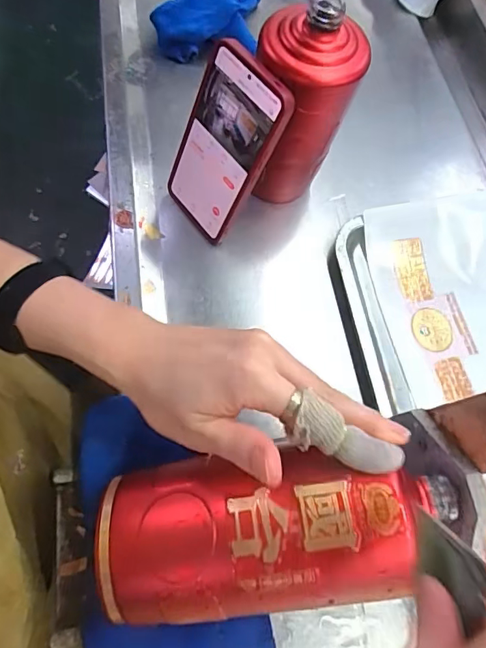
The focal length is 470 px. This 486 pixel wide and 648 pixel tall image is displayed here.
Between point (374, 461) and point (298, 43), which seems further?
point (298, 43)

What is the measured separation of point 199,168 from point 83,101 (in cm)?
115.0

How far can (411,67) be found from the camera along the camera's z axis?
565mm

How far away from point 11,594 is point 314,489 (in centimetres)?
20.3

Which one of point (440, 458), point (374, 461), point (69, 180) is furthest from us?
point (69, 180)

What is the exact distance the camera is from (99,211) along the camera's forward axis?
1.31 meters

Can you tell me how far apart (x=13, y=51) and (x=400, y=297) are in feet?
5.05

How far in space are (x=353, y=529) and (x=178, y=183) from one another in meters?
0.32

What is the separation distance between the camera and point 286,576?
25.9 centimetres

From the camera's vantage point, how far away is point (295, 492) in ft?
0.87

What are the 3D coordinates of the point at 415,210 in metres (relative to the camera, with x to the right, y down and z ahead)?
(0.166, -0.111, 0.445)

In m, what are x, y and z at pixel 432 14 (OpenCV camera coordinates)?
(0.269, -0.438, 0.612)

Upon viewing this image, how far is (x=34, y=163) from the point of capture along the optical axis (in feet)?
4.06

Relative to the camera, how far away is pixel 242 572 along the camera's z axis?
0.853 ft

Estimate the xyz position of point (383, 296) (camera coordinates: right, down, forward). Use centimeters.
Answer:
(13.2, -2.9, 44.9)

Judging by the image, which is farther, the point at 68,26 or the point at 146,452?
the point at 68,26

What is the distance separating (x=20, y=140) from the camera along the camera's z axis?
1.21 metres

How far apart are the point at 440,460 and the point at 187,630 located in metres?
0.18

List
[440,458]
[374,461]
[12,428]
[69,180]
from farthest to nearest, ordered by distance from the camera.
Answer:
[69,180], [12,428], [440,458], [374,461]

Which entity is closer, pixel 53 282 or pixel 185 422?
pixel 185 422

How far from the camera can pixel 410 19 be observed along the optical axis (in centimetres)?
60.4

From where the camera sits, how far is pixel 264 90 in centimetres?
31.6

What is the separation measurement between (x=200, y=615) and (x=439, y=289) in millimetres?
336
